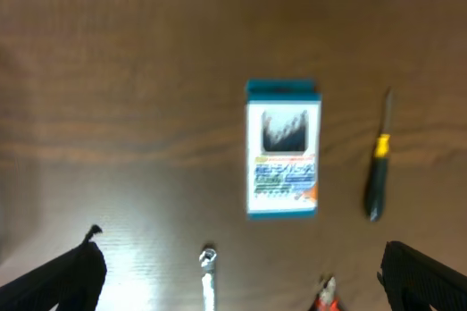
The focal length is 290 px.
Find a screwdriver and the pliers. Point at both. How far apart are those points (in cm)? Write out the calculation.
Screwdriver: pixel (379, 168), depth ≈ 33.2 cm
Pliers: pixel (325, 303), depth ≈ 35.2 cm
Gap in the image plane ≈ 17.4 cm
Depth gap = 35.2 - 33.2 = 2.0 cm
Straight-line distance = sqrt(gap in the image plane^2 + depth gap^2) = sqrt(17.4^2 + 2.0^2) = 17.5 cm
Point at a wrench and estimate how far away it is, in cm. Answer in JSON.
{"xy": [208, 256], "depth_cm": 33.4}
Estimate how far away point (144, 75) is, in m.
0.301
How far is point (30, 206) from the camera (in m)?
0.304
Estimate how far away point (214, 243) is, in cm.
33.4
